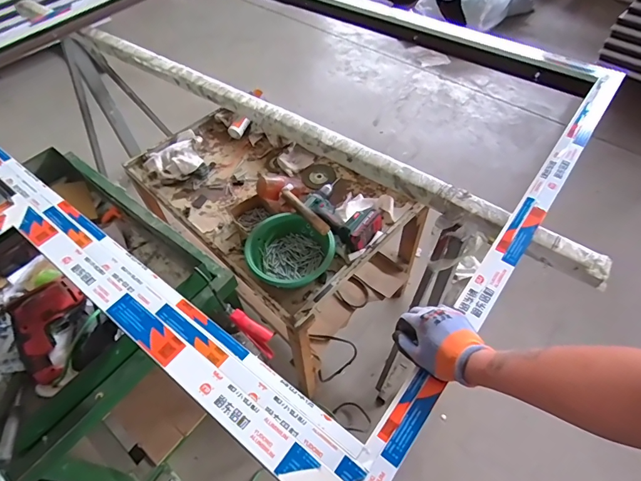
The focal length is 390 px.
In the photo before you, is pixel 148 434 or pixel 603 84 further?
pixel 148 434

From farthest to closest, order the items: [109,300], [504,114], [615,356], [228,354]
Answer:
[504,114] > [109,300] > [228,354] > [615,356]

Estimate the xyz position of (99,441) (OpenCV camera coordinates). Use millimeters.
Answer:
(-684, 622, 1220)

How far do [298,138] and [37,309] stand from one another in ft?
2.30

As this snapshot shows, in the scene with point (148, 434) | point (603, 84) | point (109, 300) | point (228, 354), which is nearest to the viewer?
point (228, 354)

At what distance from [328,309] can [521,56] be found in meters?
0.95

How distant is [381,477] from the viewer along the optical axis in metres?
0.50

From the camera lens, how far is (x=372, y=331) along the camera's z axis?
159.2 centimetres

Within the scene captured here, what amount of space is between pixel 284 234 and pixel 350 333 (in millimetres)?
644

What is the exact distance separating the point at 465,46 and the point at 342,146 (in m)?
0.56

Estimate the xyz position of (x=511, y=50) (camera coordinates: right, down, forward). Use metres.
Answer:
(0.543, -0.541, 1.120)

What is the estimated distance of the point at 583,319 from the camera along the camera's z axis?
1.74 metres

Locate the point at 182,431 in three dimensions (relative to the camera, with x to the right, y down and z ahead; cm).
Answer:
(-41.9, 58.0, 119.4)

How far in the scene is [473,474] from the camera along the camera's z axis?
129.0cm

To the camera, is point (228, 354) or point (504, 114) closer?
point (228, 354)

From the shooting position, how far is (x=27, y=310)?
0.80 metres

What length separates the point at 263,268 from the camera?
1.04 m

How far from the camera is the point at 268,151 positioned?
135.5 centimetres

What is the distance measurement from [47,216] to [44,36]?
1.10m

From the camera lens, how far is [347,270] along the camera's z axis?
1011mm

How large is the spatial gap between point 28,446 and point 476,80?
281.7cm

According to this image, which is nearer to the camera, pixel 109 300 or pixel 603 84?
pixel 109 300

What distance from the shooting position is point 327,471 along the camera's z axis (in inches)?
19.76
